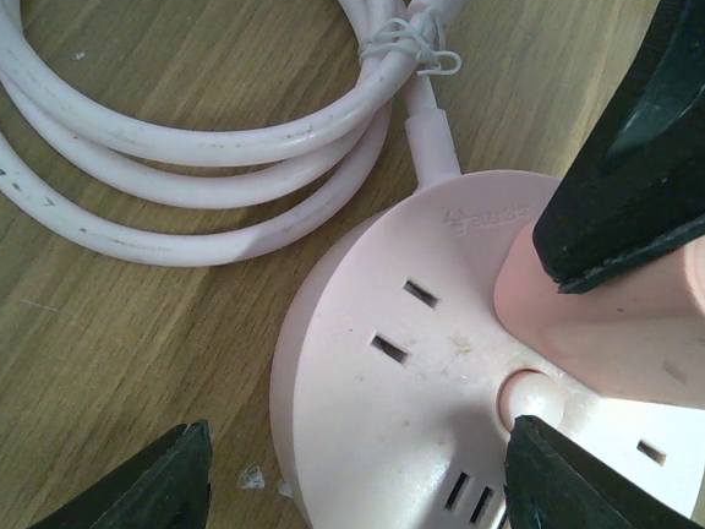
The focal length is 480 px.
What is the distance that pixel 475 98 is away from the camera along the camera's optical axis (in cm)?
14.0

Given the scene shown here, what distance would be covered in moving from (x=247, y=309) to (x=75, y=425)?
0.043m

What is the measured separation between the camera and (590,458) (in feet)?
0.238

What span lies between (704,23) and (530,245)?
0.138 feet

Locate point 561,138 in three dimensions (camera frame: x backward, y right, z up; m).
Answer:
(-0.148, 0.064, 0.038)

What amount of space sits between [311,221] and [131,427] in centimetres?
6.0

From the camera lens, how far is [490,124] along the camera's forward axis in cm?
14.1

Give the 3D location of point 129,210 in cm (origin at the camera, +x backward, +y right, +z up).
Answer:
(-10.7, -5.0, 1.2)

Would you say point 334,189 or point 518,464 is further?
point 334,189

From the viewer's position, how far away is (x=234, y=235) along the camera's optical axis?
0.356 ft

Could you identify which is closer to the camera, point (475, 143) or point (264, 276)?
point (264, 276)

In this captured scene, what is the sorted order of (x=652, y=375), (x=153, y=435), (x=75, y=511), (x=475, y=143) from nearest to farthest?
(x=75, y=511)
(x=652, y=375)
(x=153, y=435)
(x=475, y=143)

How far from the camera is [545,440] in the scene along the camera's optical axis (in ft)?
0.261

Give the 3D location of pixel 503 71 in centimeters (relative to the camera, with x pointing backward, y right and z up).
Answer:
(-14.4, 4.5, 5.7)

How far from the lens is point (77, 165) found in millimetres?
102

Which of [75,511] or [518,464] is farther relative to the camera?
[518,464]

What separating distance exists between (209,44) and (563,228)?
9.4cm

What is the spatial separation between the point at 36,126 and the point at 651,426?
0.492 ft

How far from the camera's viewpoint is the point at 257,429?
0.360 ft

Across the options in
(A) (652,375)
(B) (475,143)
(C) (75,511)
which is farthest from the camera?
(B) (475,143)

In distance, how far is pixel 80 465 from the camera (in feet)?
0.321

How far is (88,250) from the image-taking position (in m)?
0.104
